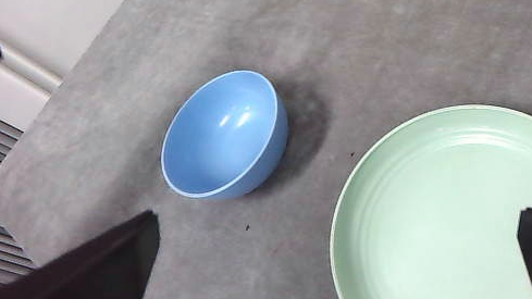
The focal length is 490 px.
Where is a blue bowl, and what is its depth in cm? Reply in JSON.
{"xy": [224, 144], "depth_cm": 52.4}
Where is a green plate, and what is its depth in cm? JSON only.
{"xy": [432, 283], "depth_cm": 35.6}
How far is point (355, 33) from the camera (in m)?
0.529
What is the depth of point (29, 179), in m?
0.673
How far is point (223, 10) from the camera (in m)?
0.669
